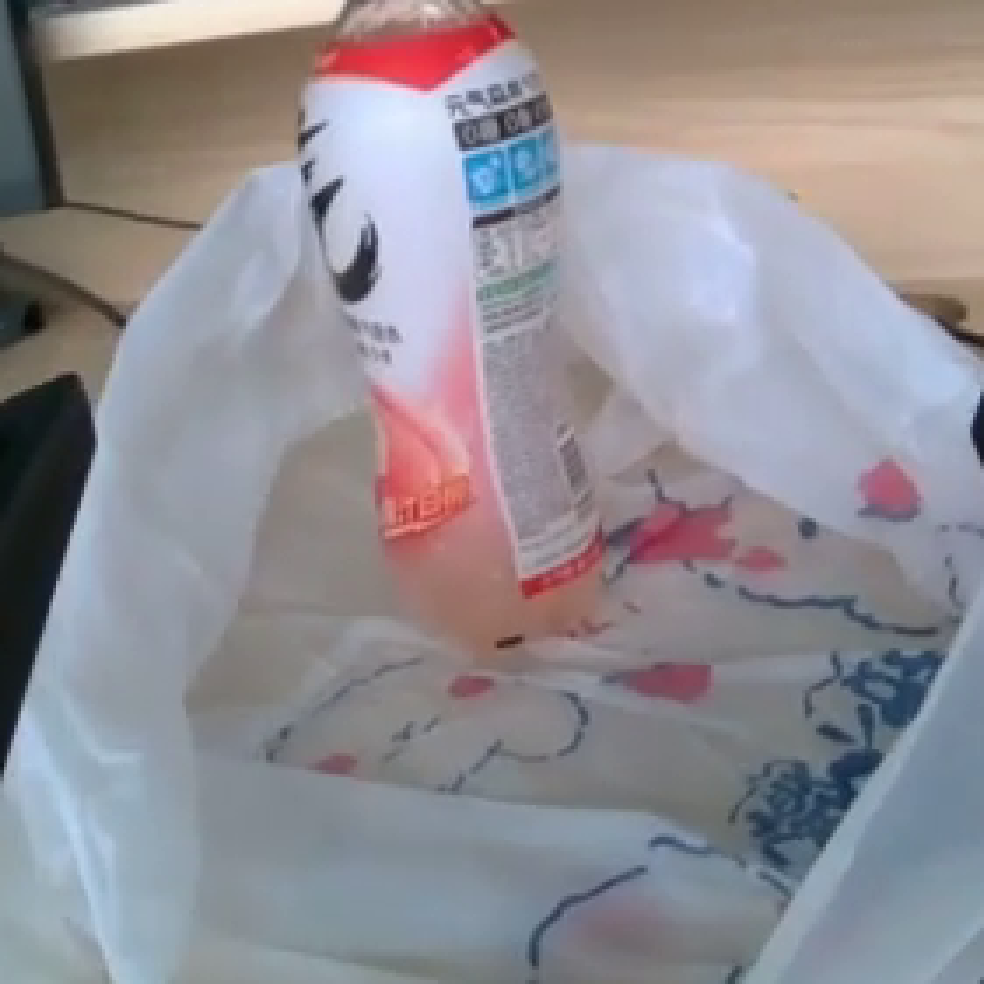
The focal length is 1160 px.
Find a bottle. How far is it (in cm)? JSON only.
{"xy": [428, 124], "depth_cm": 26.0}
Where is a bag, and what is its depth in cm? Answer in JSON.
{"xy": [754, 821], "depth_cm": 26.2}
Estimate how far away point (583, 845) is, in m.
0.26
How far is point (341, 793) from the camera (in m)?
0.29
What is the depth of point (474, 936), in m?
0.24
